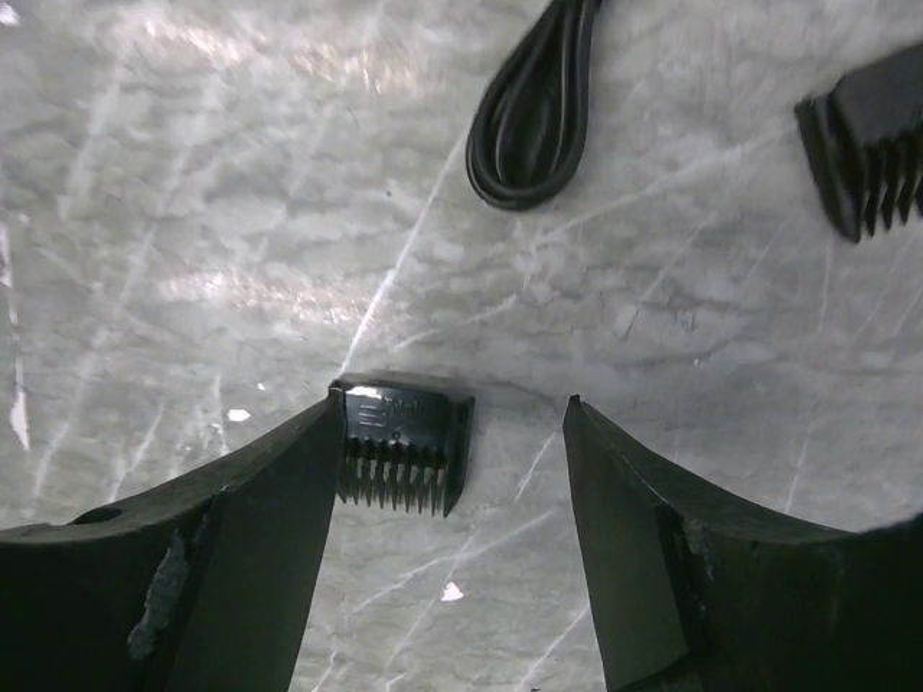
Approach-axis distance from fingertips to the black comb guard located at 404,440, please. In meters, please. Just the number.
0.017
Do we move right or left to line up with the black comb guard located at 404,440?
left
